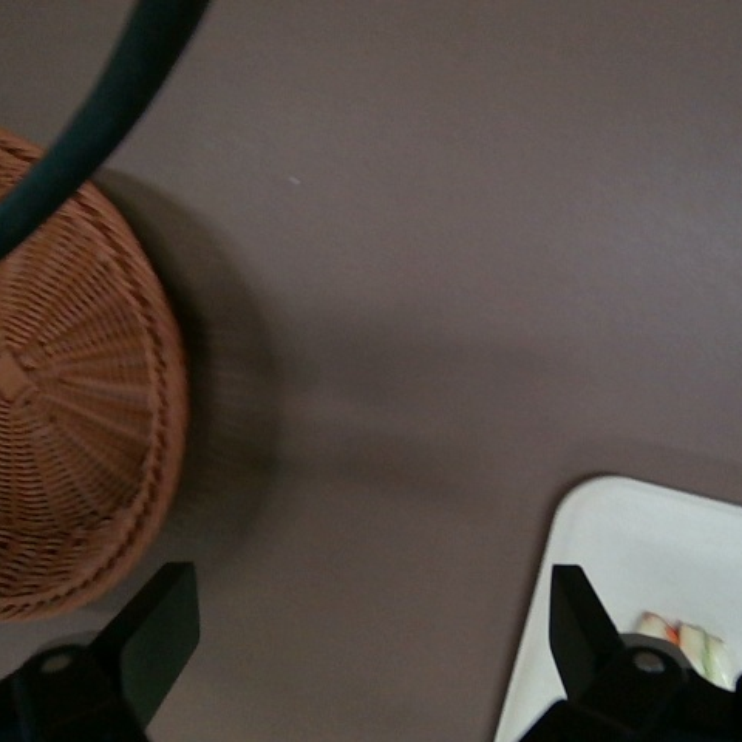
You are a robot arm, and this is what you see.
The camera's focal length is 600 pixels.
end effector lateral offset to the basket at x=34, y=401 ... 0.235 m to the left
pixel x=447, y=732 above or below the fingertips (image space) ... below
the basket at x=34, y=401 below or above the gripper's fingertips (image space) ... above
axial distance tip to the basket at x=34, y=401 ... 0.222 m
